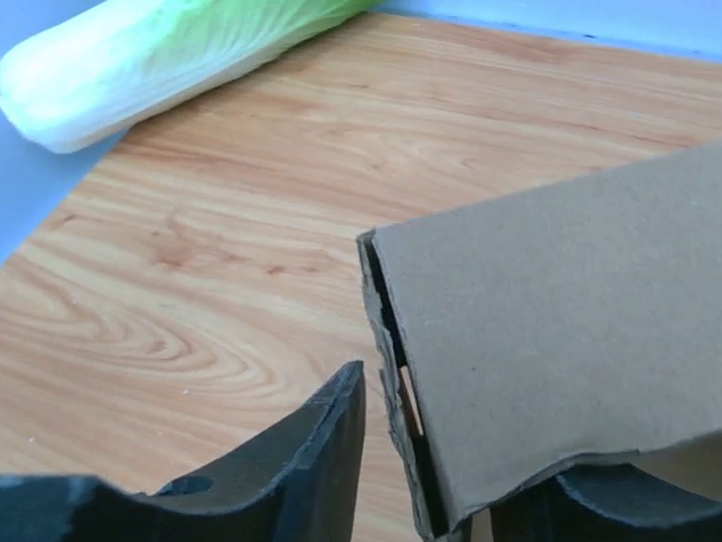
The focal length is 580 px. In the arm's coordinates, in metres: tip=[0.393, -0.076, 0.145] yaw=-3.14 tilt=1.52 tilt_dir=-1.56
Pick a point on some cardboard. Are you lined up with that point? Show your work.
Cardboard: pixel (665, 315)
Going straight down, the gripper lands at: (422, 375)
Gap right in the picture ≈ 0.046 m
Gap up in the picture ≈ -0.018 m, after correcting for the viewing angle (in raw pixels, the point is above the landing spot)
Picture right, in the arm's axes = (cos(yaw), sin(yaw)) = (cos(-3.14), sin(-3.14)) = (-1.000, -0.002)
Picture up, in the arm's axes = (-sin(yaw), cos(yaw)) = (0.002, -1.000)
Move = gap right · picture right + gap up · picture up = 0.046 · (-1.000, -0.002) + (-0.018) · (0.002, -1.000) = (-0.046, 0.018) m
Goal = tip + move = (0.393, -0.076) + (-0.046, 0.018) = (0.347, -0.058) m
Distance to move = √((-0.046)² + 0.018²) = 0.049 m
Lined up (within 0.02 m)? 0.049 ≥ 0.02, so no
